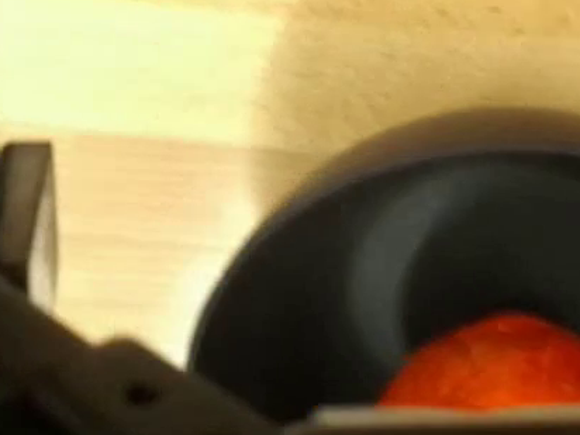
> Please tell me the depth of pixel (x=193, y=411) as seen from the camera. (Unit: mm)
85 millimeters
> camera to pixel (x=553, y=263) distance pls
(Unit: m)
0.311 meters
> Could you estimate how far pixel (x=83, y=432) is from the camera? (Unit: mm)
85 millimeters
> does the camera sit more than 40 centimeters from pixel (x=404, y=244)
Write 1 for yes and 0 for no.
0
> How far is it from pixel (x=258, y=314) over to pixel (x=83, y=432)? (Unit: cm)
20.5 centimeters
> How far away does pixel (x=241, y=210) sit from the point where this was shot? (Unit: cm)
32.4 centimeters
